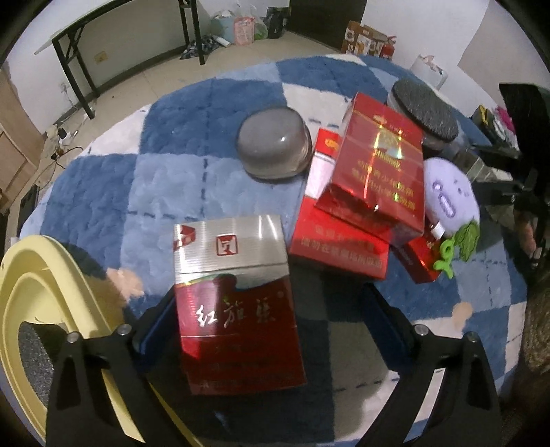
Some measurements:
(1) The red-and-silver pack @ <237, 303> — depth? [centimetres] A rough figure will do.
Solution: Around 8 cm.
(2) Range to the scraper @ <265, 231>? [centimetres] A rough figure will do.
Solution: Not in frame.
